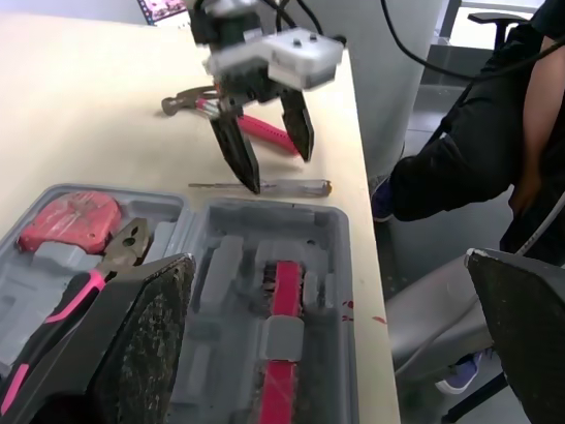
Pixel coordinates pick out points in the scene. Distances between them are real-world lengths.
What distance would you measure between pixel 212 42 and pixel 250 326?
200mm

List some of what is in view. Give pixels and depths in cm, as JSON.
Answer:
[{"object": "person", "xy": [500, 131], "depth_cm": 85.0}, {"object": "pink-handled hammer", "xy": [267, 132], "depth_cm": 43.2}]

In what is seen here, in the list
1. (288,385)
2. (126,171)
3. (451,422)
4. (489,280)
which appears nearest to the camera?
(489,280)

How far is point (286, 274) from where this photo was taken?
269 millimetres

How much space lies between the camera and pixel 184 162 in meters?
0.401

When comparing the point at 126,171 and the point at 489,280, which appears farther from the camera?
the point at 126,171

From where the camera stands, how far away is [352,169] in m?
0.399

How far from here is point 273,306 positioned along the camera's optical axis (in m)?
0.251

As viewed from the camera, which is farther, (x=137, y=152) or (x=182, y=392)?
(x=137, y=152)

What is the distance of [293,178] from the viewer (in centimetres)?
38.5

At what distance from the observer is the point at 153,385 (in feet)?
0.242

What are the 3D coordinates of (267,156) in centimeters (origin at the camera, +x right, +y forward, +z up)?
(-1.5, 41.3, 5.5)

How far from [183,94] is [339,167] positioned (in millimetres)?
218

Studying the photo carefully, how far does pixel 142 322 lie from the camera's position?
0.230 feet

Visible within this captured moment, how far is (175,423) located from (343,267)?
14.0 centimetres

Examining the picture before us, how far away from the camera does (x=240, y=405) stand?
21.3 cm

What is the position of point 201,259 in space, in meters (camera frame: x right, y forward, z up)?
(-0.057, 0.290, -0.034)

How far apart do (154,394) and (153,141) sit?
390 millimetres
